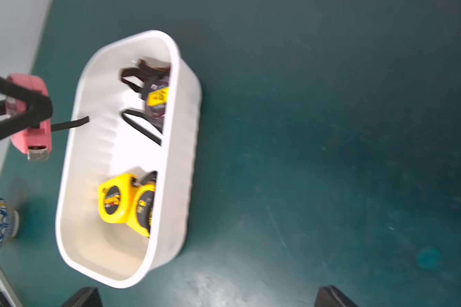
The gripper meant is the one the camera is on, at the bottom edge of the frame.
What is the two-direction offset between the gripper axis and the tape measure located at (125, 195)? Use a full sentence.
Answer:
The alignment correction needed for the tape measure located at (125, 195) in the tool frame is 9.8 centimetres to the left and 6.4 centimetres down.
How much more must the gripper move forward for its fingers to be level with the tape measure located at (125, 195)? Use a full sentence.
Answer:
The tape measure located at (125, 195) lies ahead of the gripper tips, along the gripper axis, by 18.3 centimetres.
